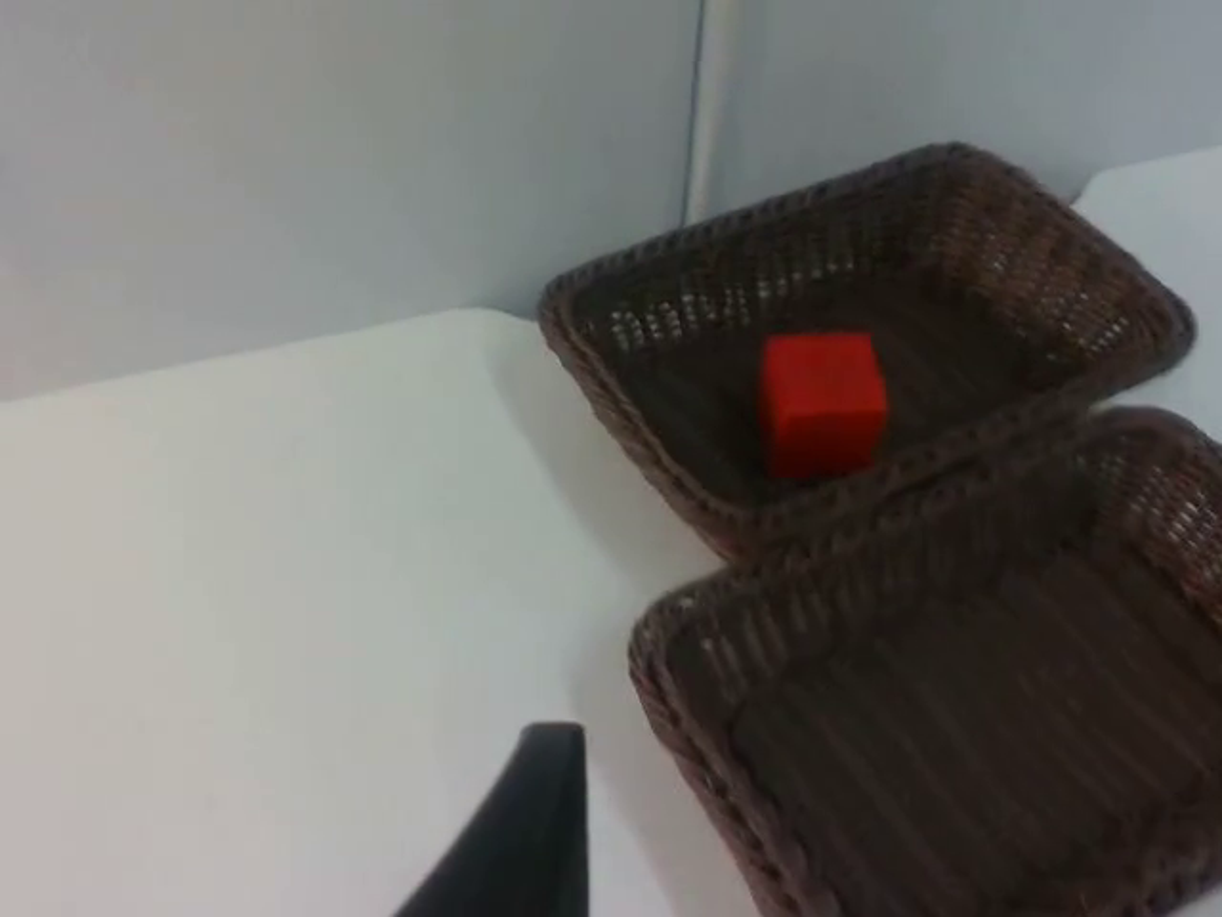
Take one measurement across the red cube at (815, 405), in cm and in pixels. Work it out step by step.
Actual size: about 5.8 cm
Edges: (760, 408), (886, 403)
Size in pixels = sqrt((886 - 760)^2 + (408 - 403)^2) = 126 px
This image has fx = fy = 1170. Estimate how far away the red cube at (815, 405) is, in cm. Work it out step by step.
Distance = focal length * actual size / size in pixels = 1170 * 5.8 / 126 = 53.9 cm
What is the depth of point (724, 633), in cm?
48.9
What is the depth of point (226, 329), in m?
0.63
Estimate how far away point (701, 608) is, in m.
0.48
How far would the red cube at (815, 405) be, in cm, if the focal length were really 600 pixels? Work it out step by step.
Distance = focal length * actual size / size in pixels = 600 * 5.8 / 126 = 27.6 cm
